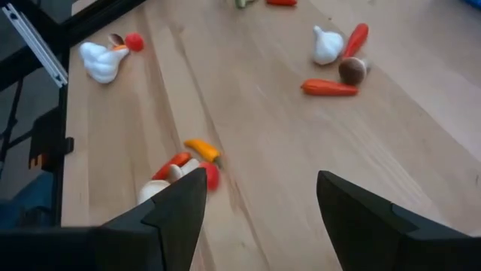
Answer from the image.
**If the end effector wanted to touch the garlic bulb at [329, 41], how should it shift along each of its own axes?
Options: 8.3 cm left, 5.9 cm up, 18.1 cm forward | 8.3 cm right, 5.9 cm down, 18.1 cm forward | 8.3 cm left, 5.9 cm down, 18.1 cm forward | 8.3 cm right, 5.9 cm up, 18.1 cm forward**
8.3 cm right, 5.9 cm up, 18.1 cm forward

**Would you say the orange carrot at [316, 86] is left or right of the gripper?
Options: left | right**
right

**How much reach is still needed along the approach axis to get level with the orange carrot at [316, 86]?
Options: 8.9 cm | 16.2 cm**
16.2 cm

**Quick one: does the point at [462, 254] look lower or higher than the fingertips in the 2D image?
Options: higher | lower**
lower

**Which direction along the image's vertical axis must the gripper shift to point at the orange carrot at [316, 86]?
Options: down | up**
up

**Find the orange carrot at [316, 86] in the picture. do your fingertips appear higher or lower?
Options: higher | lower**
lower

